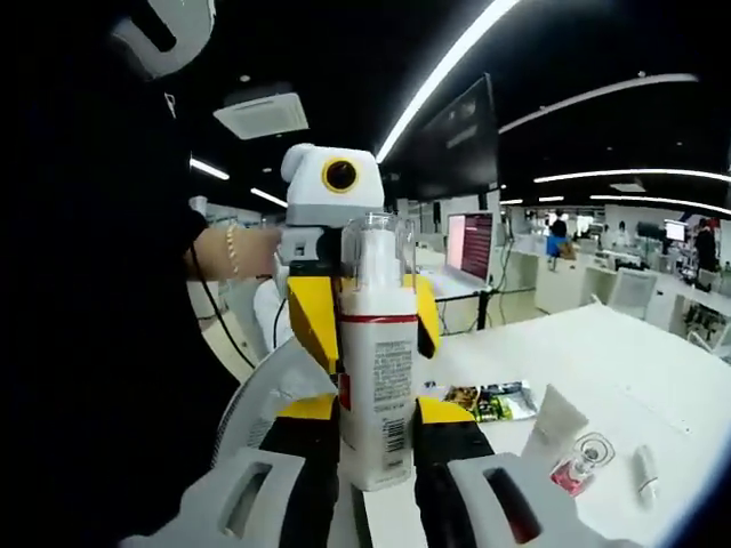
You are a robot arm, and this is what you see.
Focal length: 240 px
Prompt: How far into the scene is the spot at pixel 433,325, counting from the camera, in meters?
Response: Looks like 0.111m.

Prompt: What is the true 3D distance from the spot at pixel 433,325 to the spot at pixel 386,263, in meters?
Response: Estimated: 0.042m.

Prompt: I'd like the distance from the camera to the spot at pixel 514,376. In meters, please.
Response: The depth is 0.468m.

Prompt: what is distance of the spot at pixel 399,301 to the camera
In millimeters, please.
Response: About 88mm from the camera.

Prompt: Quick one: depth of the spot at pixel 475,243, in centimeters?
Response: Maybe 78.3cm.

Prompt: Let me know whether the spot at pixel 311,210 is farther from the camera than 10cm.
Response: Yes.

